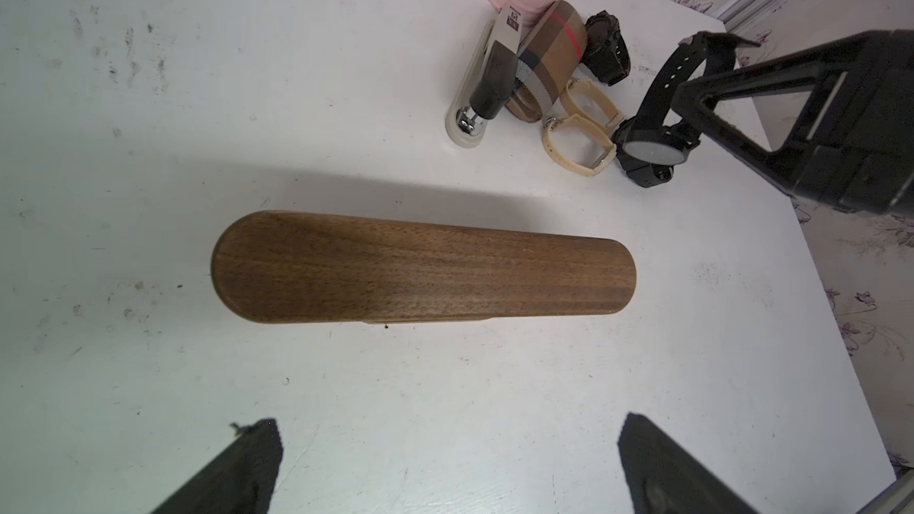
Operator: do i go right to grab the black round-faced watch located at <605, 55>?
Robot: yes
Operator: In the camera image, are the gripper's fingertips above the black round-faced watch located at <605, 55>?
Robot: no
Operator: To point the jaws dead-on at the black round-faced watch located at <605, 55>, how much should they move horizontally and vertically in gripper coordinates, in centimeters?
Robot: right by 17.2 cm, up by 8.2 cm
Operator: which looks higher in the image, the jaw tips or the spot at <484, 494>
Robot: the jaw tips
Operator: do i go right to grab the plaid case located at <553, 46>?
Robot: yes
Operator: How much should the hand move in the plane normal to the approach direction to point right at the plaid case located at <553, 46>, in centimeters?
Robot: right by 10.2 cm, up by 9.0 cm
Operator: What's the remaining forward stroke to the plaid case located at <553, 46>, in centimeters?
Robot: around 33.3 cm
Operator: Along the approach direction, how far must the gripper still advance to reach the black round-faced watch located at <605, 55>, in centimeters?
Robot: around 37.4 cm
